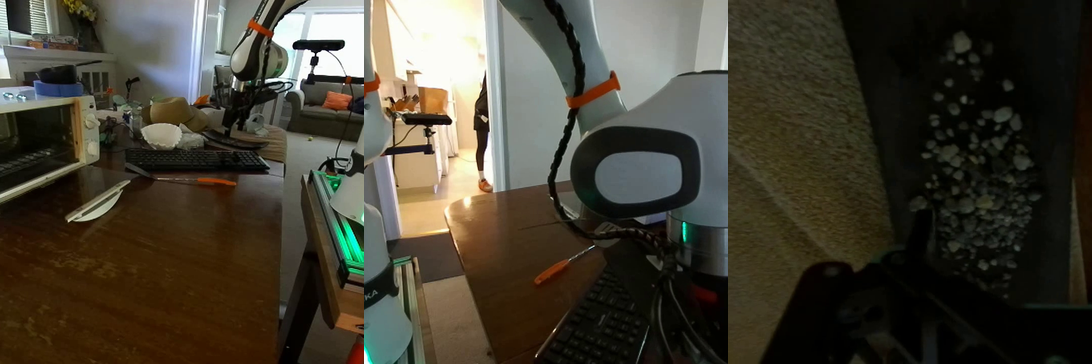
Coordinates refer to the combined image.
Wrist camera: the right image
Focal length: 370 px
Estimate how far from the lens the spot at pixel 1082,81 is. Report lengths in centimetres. 17.8 cm
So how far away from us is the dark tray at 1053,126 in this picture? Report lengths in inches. 6.8 in
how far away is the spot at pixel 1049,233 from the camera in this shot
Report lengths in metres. 0.199 m
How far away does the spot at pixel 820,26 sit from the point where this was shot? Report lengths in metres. 0.189 m
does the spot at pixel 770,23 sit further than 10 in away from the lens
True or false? False
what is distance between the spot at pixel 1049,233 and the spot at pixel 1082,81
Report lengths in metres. 0.083 m
